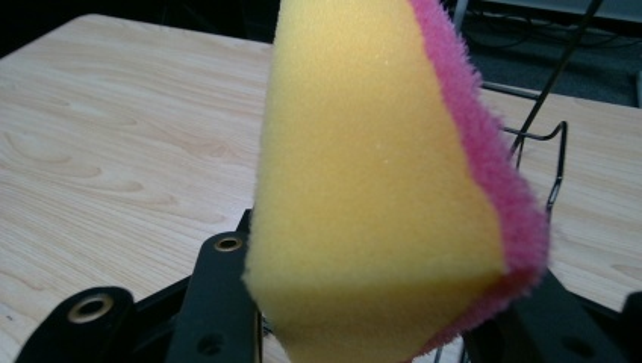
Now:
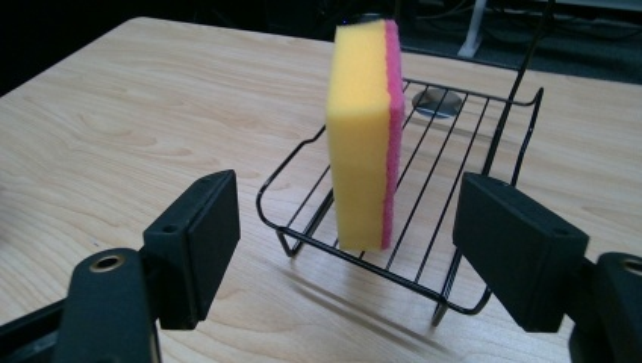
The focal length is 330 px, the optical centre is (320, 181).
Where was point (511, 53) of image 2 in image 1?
[490, 57]
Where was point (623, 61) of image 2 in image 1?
[596, 67]
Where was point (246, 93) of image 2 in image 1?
[212, 111]
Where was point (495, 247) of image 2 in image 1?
on the gripper
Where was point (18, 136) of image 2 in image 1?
out of view
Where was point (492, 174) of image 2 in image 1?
hidden
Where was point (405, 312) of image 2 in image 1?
out of view
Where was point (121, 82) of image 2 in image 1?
[63, 94]
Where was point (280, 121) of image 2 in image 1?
[252, 148]
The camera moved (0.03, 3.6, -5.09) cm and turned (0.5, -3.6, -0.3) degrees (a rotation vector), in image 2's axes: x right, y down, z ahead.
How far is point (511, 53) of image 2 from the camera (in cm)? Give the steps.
Match in image 1: (490, 57)
Lens distortion: small
Without the rotation = (490, 57) rotated by (-0.5, 3.6, 0.3) degrees = (517, 57)
Disparity in x = 517 - 511 = 6 px, too small to triangulate
Depth ≈ 149.0 cm
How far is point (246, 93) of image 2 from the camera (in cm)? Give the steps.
Match in image 1: (212, 111)
Lens distortion: small
Without the rotation = (212, 111) rotated by (-0.5, 3.6, 0.3) degrees = (235, 115)
Disparity in y = 115 - 93 = 22 px
Pixels from centre = 115 - 181 = -66 px
Depth = (focal length × move down - pixels from centre × move ahead) / disparity = (330 × 3.6 - (-66) × (-5.09)) / 22 = (1188 - 335.94) / 22 = 852.06 / 22 = 38.7 cm
